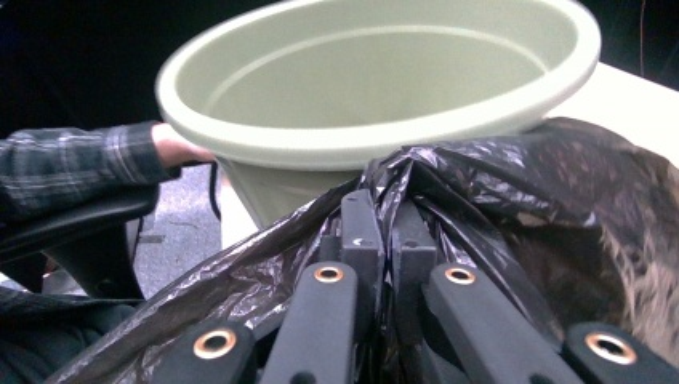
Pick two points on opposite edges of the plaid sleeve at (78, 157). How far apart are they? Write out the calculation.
True span ≈ 8.0 cm
Edge pixels: (71, 128), (89, 197)
Apparent span = √((89 − 71)² + (197 − 128)²) = 71 px
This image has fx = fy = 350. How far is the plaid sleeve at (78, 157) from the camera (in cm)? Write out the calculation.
Distance from the camera = focal length × true span / apparent span = 350 × 8.0 / 71 = 39.4 cm
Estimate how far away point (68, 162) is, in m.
0.384
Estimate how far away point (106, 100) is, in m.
1.062
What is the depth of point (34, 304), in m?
0.348
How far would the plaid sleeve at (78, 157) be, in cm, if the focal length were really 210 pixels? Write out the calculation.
Distance from the camera = focal length × true span / apparent span = 210 × 8.0 / 71 = 23.7 cm
